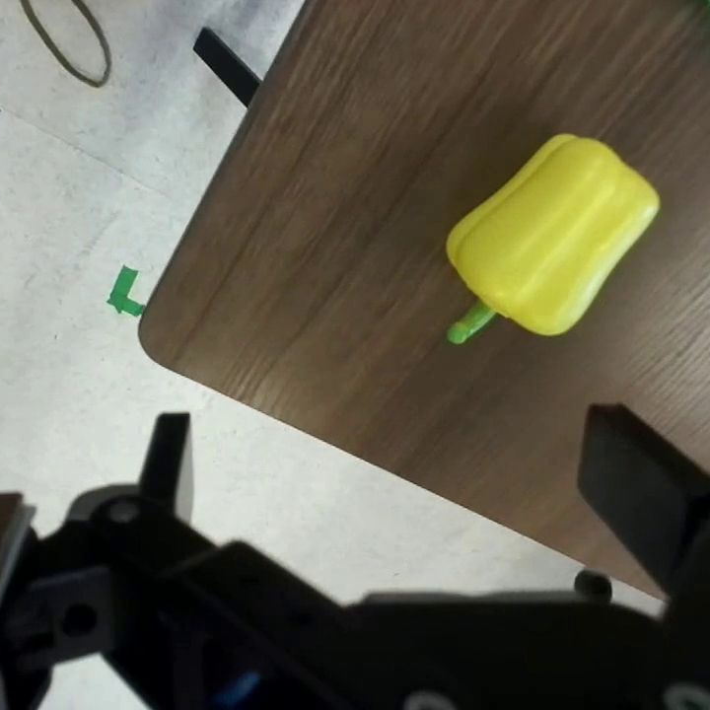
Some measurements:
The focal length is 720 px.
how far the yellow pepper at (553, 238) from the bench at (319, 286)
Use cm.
Around 9.2 centimeters.

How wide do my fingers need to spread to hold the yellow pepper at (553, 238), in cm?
Around 4.6 centimeters, I'd say.

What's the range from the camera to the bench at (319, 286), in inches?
11.0 inches or so.

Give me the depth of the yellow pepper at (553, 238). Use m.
Depth: 0.218 meters.

